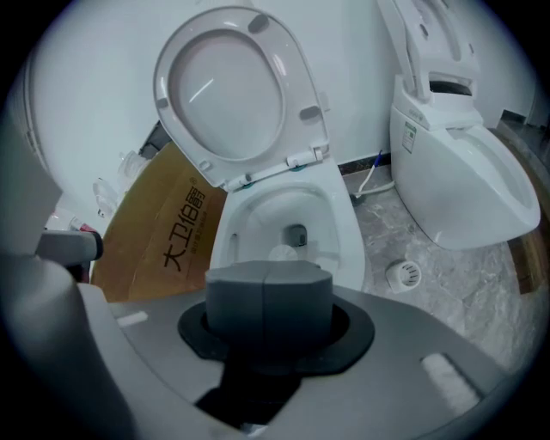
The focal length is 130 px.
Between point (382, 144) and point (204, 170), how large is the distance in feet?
2.715

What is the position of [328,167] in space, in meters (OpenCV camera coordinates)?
(0.126, -0.124, 0.291)

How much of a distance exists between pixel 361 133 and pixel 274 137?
0.535 m

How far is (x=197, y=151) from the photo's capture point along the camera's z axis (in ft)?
0.937

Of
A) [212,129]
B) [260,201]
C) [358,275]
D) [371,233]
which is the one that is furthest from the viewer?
[371,233]

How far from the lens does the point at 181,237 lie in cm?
40.3

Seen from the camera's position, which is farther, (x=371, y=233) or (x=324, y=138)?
(x=371, y=233)

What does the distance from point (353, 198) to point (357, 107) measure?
16.42 inches

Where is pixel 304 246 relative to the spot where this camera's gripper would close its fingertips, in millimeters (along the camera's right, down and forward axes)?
(109, 51, 358)

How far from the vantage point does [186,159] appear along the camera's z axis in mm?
463

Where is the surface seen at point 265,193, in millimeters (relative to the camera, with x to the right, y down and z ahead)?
(-35, -72, 377)

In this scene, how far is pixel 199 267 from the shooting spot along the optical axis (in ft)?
1.434

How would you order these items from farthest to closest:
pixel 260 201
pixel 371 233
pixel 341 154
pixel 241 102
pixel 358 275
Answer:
pixel 341 154 → pixel 371 233 → pixel 260 201 → pixel 241 102 → pixel 358 275

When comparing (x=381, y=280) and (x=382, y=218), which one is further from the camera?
(x=382, y=218)

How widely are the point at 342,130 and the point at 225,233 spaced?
0.657m

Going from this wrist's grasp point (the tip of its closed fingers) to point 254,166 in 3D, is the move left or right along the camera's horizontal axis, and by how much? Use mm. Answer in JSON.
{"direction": "left", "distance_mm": 53}

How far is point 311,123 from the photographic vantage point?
8.86 inches

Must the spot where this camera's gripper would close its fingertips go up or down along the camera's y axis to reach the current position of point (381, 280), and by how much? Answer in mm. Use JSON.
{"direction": "down", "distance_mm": 194}

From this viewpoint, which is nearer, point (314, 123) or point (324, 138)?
point (314, 123)

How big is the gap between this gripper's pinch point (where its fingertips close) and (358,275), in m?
0.144

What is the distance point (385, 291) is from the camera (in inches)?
14.59

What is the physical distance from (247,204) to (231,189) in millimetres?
69

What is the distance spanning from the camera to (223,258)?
12.25 inches

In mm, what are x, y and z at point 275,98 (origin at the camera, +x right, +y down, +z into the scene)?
(-3, -236, 201)

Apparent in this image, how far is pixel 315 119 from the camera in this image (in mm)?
217

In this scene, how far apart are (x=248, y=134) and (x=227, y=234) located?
0.263m

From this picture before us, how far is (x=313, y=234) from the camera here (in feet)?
1.294
